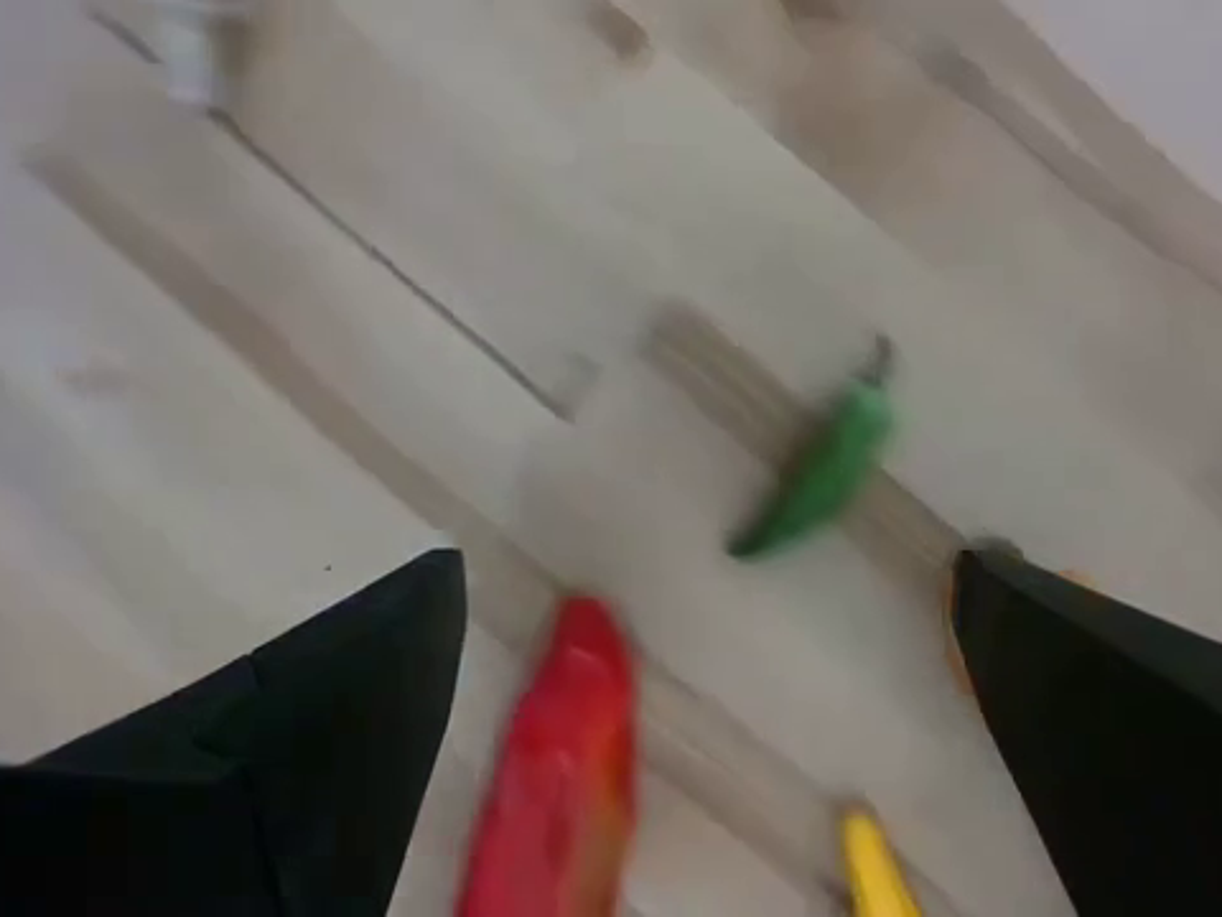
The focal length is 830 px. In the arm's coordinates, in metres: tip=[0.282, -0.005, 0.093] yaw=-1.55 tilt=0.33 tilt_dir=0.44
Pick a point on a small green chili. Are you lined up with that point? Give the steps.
Small green chili: at (823, 464)
Spot straight below the gripper: (750, 506)
Gap right in the image ≈ 0.018 m
Gap up in the image ≈ 0.012 m
Image right, in the arm's axes = (cos(yaw), sin(yaw)) = (cos(-1.55), sin(-1.55)) = (0.021, -1.000)
Image up, in the arm's axes = (-sin(yaw), cos(yaw)) = (1.000, 0.021)
Move = gap right × image right + gap up × image up = 0.018 × (0.021, -1.000) + 0.012 × (1.000, 0.021) = (0.012, -0.018) m
Goal = tip + move = (0.282, -0.005) + (0.012, -0.018) = (0.294, -0.023) m
Length of the move = √(0.012² + (-0.018)²) = 0.022 m
Lined up (within 0.02 m)? 0.022 ≥ 0.02, so no
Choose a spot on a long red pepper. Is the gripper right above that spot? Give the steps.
Long red pepper: at (556, 780)
Spot straight below the gripper: (750, 506)
Gap right in the image ≈ -0.042 m
Gap up in the image ≈ -0.061 m
Image right, in the arm's axes = (cos(yaw), sin(yaw)) = (cos(-1.55), sin(-1.55)) = (0.021, -1.000)
Image up, in the arm's axes = (-sin(yaw), cos(yaw)) = (1.000, 0.021)
Move = gap right × image right + gap up × image up = -0.042 × (0.021, -1.000) + (-0.061) × (1.000, 0.021) = (-0.062, 0.041) m
Goal = tip + move = (0.282, -0.005) + (-0.062, 0.041) = (0.220, 0.036) m
Length of the move = √((-0.062)² + 0.041²) = 0.074 m
Lined up (within 0.02 m)? 0.074 ≥ 0.02, so no
